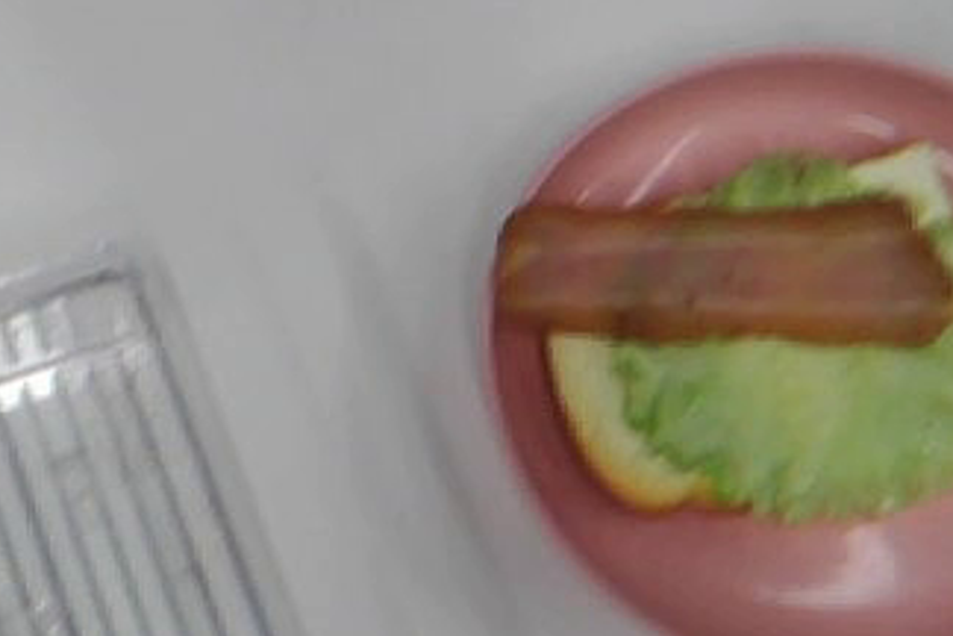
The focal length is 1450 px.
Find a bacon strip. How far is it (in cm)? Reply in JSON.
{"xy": [842, 275], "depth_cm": 44.0}
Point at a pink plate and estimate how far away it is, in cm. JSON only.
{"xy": [951, 593], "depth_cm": 44.0}
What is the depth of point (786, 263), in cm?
44.1
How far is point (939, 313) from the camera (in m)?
0.434
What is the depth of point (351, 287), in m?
0.481
